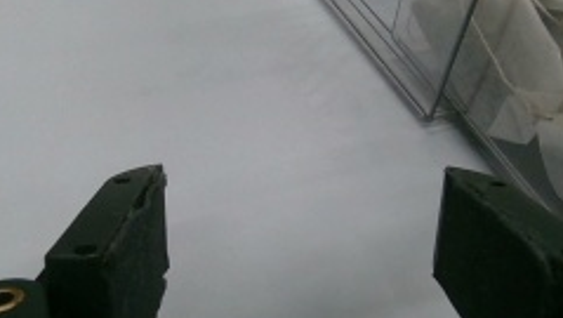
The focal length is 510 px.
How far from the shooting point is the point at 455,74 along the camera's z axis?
6.41 inches

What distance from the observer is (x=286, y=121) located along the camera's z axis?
0.553ft

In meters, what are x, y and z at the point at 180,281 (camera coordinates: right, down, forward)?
(-0.026, 0.031, 0.127)

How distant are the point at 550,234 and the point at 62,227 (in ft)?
0.380

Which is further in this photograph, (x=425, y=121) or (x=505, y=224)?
(x=425, y=121)

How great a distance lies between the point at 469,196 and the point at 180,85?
4.62 inches

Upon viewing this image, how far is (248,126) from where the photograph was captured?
0.166 meters

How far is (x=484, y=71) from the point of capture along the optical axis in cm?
15.2

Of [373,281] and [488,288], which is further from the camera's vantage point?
[373,281]

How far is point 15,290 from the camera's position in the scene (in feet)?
0.197

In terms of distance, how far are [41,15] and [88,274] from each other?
6.78 inches

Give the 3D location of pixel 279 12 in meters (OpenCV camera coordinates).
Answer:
(-0.001, -0.059, 0.211)

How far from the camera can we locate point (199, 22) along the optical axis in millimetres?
203

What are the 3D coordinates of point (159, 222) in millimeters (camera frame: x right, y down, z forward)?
(-21, 11, 86)

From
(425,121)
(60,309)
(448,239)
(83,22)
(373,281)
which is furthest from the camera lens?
(83,22)

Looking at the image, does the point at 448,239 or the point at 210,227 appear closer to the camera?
the point at 448,239

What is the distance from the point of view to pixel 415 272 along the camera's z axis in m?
0.134

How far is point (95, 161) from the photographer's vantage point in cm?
15.2

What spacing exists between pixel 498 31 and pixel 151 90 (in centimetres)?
10.9

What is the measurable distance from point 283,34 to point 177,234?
99 mm

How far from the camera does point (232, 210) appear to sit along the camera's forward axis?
14.3cm

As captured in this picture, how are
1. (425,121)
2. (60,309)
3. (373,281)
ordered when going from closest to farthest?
(60,309), (373,281), (425,121)

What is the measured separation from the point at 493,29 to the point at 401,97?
0.043 metres
